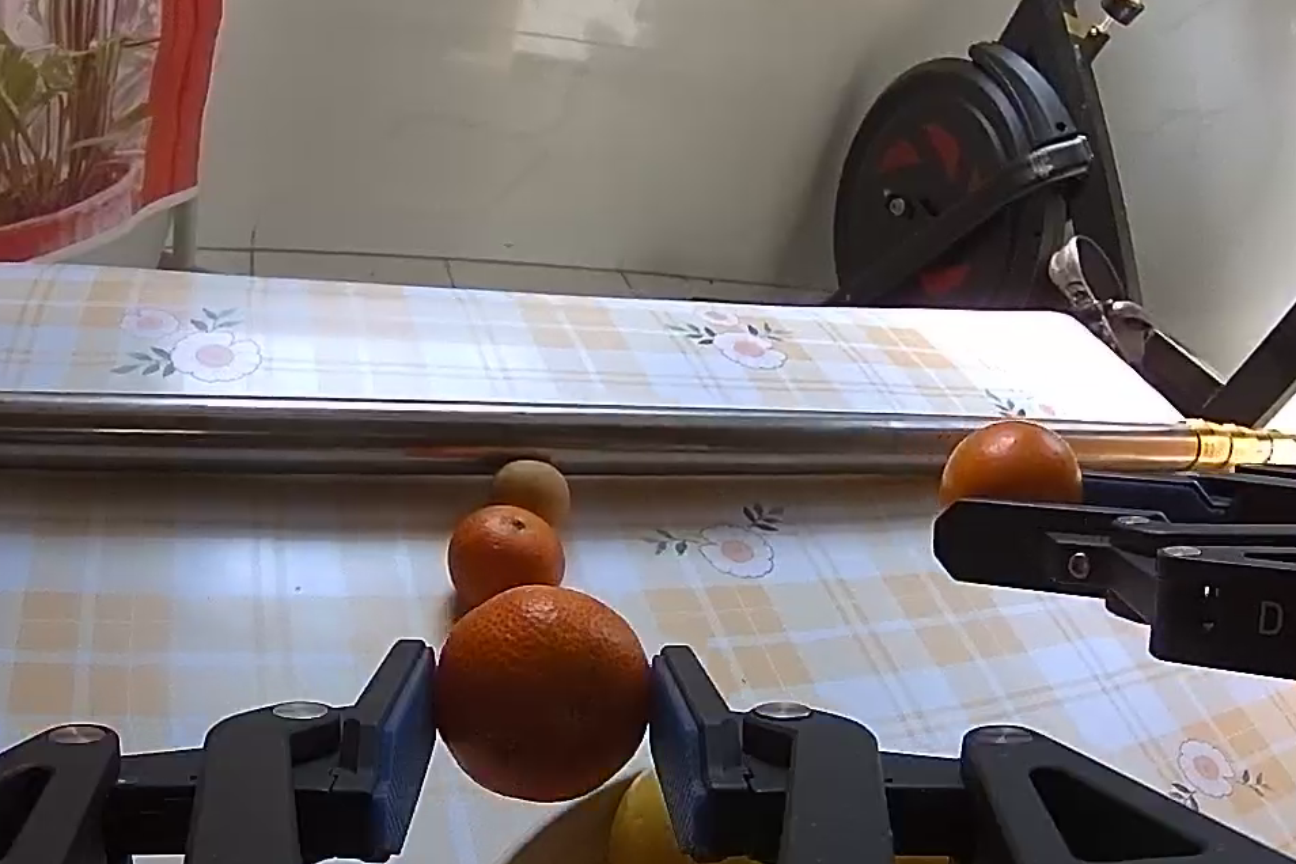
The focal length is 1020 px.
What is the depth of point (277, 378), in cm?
41.2
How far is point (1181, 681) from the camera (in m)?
0.363
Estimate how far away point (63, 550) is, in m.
0.306
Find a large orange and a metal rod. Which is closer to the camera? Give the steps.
Large orange: pixel (537, 674), depth: about 14.0 cm
Metal rod: pixel (30, 429), depth: about 31.9 cm
Compare the depths: 14.0 < 31.9
Closer to the camera: large orange
